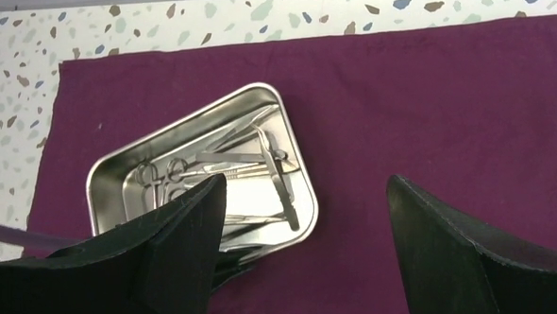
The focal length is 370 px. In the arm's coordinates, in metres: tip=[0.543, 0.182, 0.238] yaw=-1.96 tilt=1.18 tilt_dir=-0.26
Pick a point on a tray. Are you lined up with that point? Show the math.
Tray: pixel (118, 199)
Spot straight below the gripper: (377, 219)
Offset right in the image: about -0.282 m
Offset up in the image: about 0.025 m
Image right, in the arm's axes = (cos(yaw), sin(yaw)) = (cos(-1.96), sin(-1.96)) = (-0.379, -0.925)
Image up, in the arm's axes = (-sin(yaw), cos(yaw)) = (0.925, -0.379)
Move = offset right * image right + offset up * image up = -0.282 * (-0.379, -0.925) + 0.025 * (0.925, -0.379) = (0.130, 0.251) m
New position = tip + move = (0.543, 0.182) + (0.130, 0.251) = (0.673, 0.433) m
Distance to move = sqrt(0.130^2 + 0.251^2) = 0.283 m
Lined up (within 0.02 m)? 0.283 >= 0.02, so no
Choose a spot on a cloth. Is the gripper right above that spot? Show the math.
Cloth: pixel (464, 110)
Spot straight below the gripper: (377, 219)
Offset right in the image: about 0.086 m
Offset up in the image: about 0.096 m
Image right, in the arm's axes = (cos(yaw), sin(yaw)) = (cos(-1.96), sin(-1.96)) = (-0.379, -0.925)
Image up, in the arm's axes = (-sin(yaw), cos(yaw)) = (0.925, -0.379)
Move = offset right * image right + offset up * image up = 0.086 * (-0.379, -0.925) + 0.096 * (0.925, -0.379) = (0.056, -0.116) m
New position = tip + move = (0.543, 0.182) + (0.056, -0.116) = (0.599, 0.066) m
Distance to move = sqrt(0.056^2 + (-0.116)^2) = 0.129 m
Lined up (within 0.02 m)? 0.129 >= 0.02, so no
